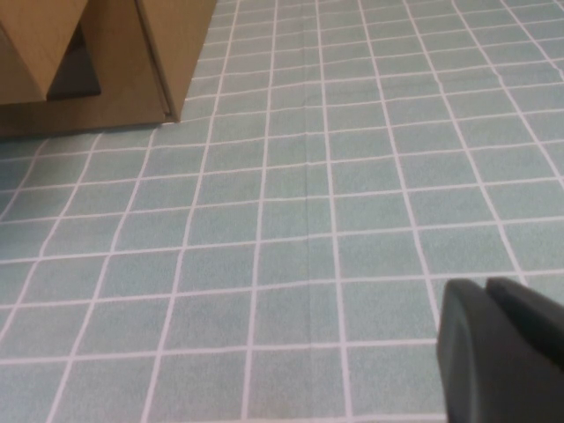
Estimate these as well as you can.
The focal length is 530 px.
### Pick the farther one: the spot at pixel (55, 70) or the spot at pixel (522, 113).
The spot at pixel (522, 113).

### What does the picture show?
A pale green surface with a grid of light lines, part of a brown, flat-sided object at the top left, and a dark, blurry gripper part at the lower right.

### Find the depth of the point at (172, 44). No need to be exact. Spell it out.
Forty-four centimetres.

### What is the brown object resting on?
It is resting on the tile-patterned surface.

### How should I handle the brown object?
Approach it slowly and grip it gently by one of its flat panels, avoiding its edges and corners.

